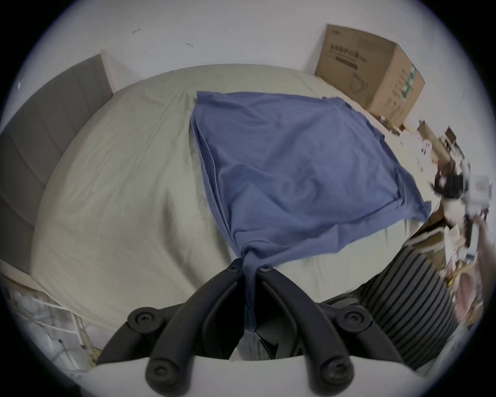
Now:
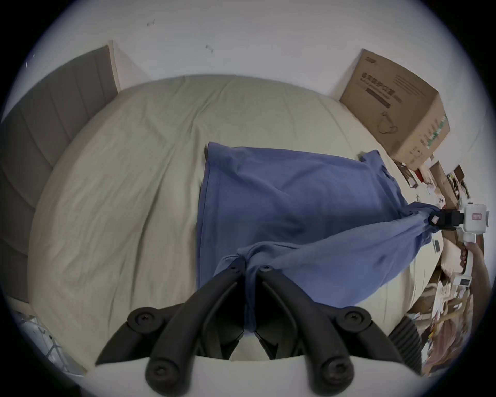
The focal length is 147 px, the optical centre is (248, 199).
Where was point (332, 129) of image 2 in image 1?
[301, 88]
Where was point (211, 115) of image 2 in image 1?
[197, 87]
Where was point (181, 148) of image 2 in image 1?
[176, 105]
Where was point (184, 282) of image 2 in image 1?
[175, 164]
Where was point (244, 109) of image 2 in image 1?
[223, 82]
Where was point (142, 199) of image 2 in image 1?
[148, 132]
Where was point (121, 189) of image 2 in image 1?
[131, 133]
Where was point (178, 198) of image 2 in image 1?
[175, 126]
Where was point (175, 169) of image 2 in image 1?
[172, 114]
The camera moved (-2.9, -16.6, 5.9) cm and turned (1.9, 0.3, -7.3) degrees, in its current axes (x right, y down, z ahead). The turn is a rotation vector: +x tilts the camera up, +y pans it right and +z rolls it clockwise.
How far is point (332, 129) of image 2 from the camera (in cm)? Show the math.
Same point in image 1: (301, 88)
Lens distortion: too large to triangulate
Estimated depth ~ 43.9 cm
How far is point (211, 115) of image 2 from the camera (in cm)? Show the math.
Same point in image 1: (197, 87)
Lens distortion: too large to triangulate
Estimated depth ~ 35.0 cm
